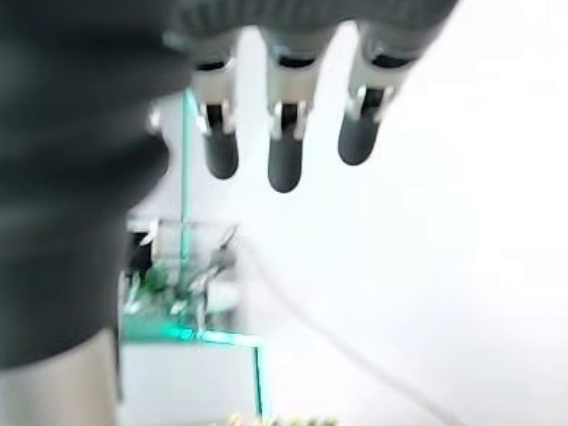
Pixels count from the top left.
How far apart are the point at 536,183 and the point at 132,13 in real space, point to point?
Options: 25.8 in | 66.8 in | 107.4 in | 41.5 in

41.5 in

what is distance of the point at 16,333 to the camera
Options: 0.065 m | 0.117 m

0.065 m

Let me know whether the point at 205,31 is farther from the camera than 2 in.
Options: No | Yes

Yes

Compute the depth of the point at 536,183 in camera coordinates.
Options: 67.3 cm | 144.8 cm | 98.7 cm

98.7 cm

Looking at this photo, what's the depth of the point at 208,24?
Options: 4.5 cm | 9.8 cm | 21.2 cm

9.8 cm

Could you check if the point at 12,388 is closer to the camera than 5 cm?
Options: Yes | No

No

